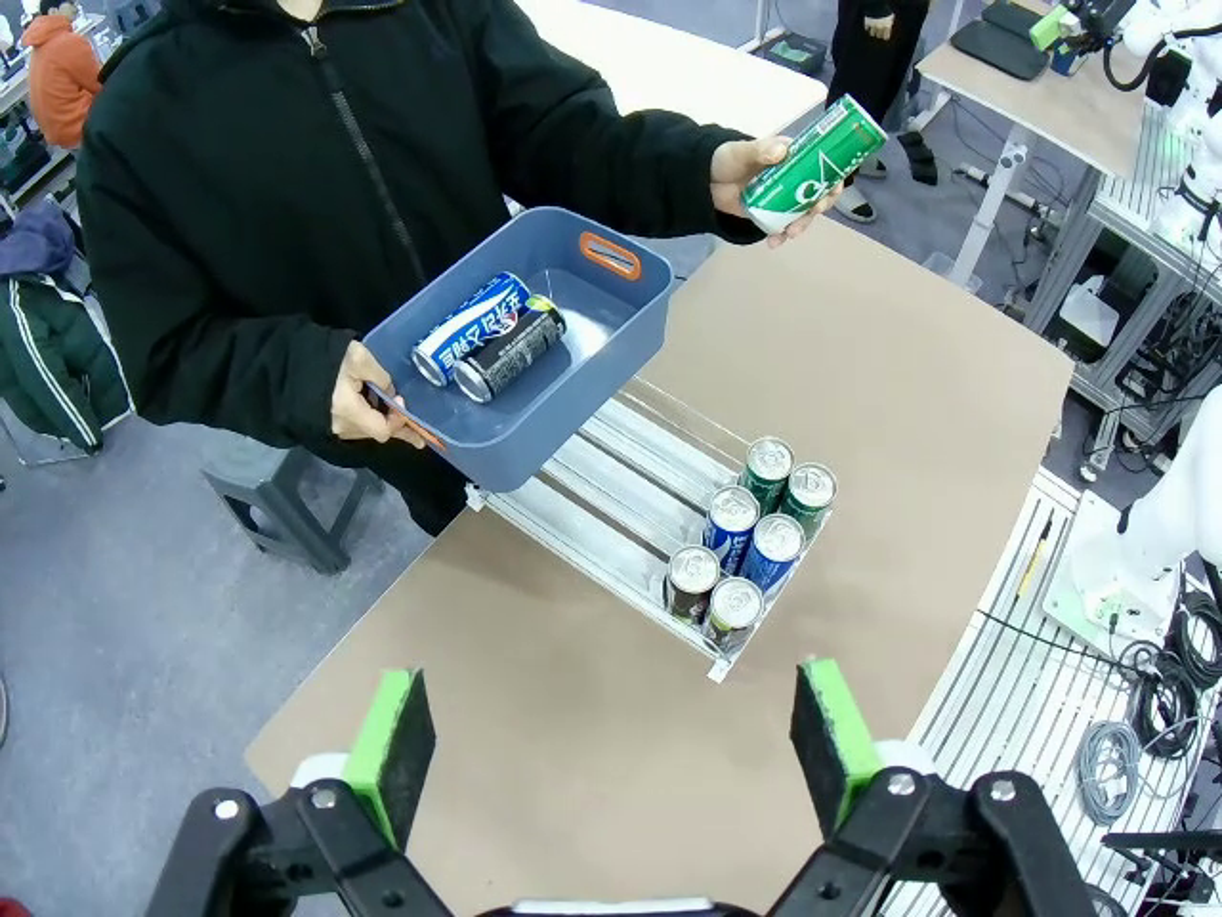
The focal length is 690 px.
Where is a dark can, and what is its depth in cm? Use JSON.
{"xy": [489, 371], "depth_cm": 62.6}
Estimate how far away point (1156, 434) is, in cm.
169.6
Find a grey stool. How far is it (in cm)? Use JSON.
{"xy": [256, 478], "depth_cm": 142.9}
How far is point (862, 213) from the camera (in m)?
2.387
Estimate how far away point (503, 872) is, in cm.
63.8
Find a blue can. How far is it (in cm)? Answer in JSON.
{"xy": [485, 316], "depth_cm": 66.3}
